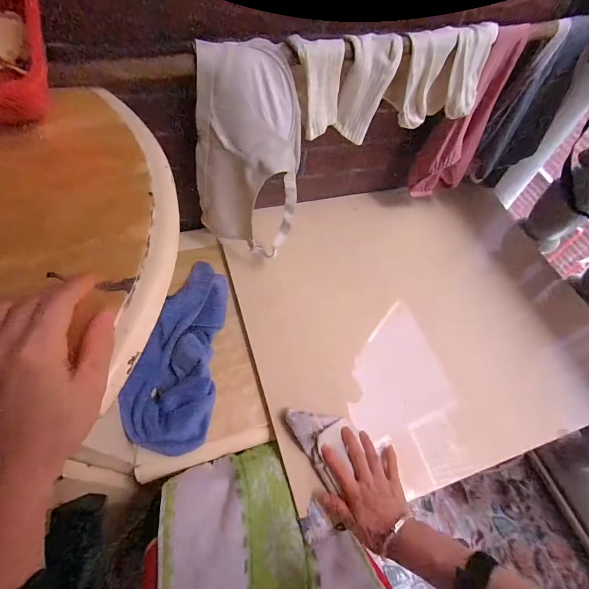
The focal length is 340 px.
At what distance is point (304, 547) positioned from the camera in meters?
0.438

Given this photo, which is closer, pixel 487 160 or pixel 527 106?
pixel 527 106

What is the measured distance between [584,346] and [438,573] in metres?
0.668

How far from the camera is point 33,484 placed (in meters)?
0.196

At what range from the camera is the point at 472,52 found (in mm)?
512

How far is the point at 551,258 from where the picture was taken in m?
0.809

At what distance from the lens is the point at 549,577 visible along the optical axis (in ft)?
2.605

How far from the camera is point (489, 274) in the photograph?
1.002 metres

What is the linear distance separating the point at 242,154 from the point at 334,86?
16.7 cm

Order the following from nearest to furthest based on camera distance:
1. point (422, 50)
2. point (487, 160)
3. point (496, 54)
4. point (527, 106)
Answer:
point (422, 50)
point (496, 54)
point (527, 106)
point (487, 160)

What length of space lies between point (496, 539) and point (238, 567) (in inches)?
28.98

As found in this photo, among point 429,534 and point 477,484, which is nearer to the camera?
point 429,534

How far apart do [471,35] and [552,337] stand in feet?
2.343

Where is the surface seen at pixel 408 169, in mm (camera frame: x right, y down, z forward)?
(242, -266, 726)

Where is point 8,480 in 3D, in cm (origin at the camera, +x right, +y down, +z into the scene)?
(-15.7, 10.2, 18.8)

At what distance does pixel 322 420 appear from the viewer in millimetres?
500

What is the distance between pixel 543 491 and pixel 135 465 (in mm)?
979

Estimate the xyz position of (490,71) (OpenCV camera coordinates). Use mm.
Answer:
(323, -368, 564)

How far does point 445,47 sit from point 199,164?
15.82 inches

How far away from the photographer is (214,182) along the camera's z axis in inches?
21.80

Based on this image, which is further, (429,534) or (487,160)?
(487,160)

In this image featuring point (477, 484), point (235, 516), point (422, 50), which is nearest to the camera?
point (235, 516)

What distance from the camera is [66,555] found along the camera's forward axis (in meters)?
0.243
